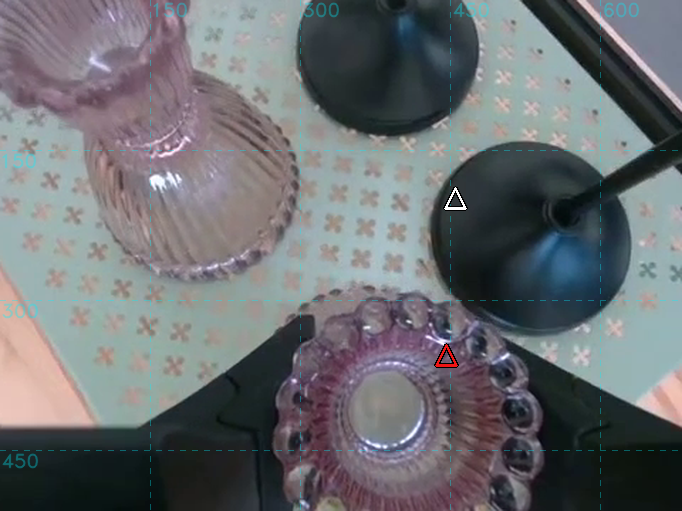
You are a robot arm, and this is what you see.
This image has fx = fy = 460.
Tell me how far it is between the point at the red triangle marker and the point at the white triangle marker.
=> Approximately 9 centimeters
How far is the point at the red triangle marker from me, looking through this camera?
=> Approximately 8 centimeters
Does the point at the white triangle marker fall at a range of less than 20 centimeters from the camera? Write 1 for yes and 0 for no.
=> 1
